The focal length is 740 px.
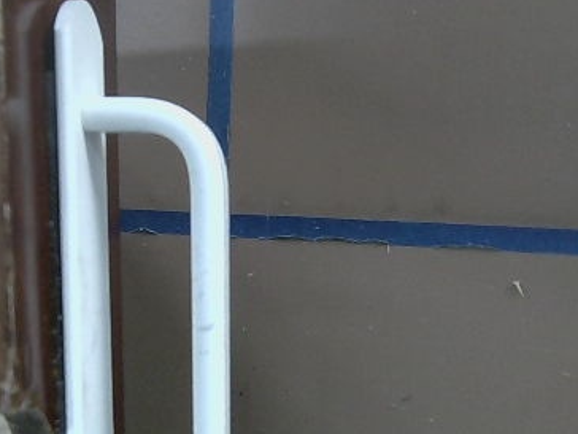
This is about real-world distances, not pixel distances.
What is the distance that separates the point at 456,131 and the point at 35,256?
198mm

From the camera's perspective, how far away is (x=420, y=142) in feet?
0.972

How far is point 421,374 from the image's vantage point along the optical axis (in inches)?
11.80

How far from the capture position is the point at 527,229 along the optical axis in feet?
0.961

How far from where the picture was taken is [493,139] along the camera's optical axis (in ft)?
0.962

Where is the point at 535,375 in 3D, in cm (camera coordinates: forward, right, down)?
(29.4, 9.7, 6.3)

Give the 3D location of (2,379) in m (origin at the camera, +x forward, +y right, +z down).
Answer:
(0.129, -0.052, 0.029)

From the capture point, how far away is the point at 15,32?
0.428ft

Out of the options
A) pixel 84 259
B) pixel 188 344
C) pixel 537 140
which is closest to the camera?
pixel 84 259

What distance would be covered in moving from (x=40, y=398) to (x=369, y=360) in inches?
7.22

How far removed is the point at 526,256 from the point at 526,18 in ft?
0.295

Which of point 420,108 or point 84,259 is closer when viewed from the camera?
point 84,259

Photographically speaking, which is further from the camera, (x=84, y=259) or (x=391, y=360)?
(x=391, y=360)

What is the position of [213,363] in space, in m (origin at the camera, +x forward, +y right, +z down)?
(0.157, -0.016, 0.032)

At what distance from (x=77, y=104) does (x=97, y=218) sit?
2.4cm

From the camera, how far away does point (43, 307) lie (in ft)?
0.455

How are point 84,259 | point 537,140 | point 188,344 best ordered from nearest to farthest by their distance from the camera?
point 84,259, point 537,140, point 188,344

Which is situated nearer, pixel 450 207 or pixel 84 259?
pixel 84 259

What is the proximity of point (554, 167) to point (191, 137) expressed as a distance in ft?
0.599

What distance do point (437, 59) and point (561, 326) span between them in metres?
0.114

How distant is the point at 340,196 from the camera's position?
0.301 metres

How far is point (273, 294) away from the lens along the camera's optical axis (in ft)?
1.004

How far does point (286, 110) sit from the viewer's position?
0.302m
